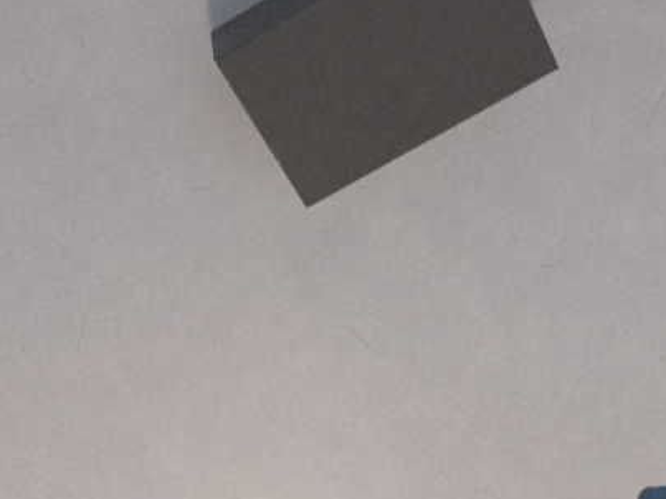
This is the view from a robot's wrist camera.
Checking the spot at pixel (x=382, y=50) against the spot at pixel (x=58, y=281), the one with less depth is the spot at pixel (x=382, y=50).
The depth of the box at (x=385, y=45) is 31 centimeters.
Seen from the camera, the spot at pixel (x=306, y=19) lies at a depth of 30 centimeters.
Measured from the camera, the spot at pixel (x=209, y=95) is 34 centimeters away.
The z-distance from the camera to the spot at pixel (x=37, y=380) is 39 centimeters.
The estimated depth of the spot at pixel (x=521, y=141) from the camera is 37 centimeters.
